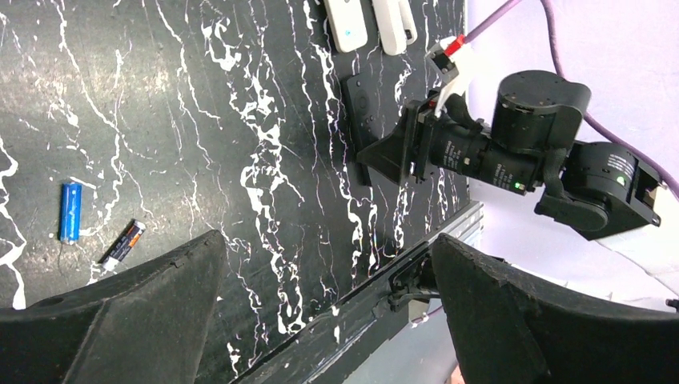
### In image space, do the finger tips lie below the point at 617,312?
no

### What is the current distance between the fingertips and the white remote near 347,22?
~328 mm

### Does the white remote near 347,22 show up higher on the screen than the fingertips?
yes

